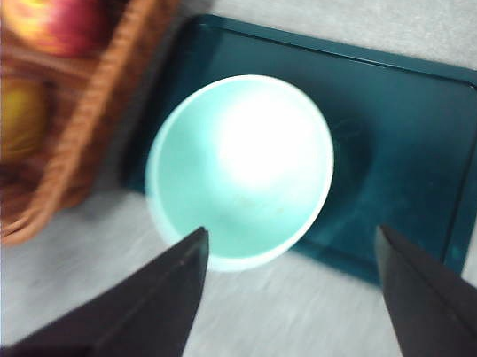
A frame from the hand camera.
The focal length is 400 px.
the apple at (x=47, y=9) approach depth from the fingertips - 0.213 meters
fingers to the golden oval fruit at (x=19, y=118) forward along the tool axis - 0.191 meters
the mint-green bowl at (x=240, y=169) depth (from camera) - 0.307 meters
fingertips to the tray at (x=417, y=154) along approach axis - 0.155 meters
the mint-green bowl at (x=240, y=169) side-to-side offset from the fingertips - 0.039 meters left
alignment offset from the gripper's centerline to the apple at (x=47, y=9) - 0.183 meters left / 0.057 meters up
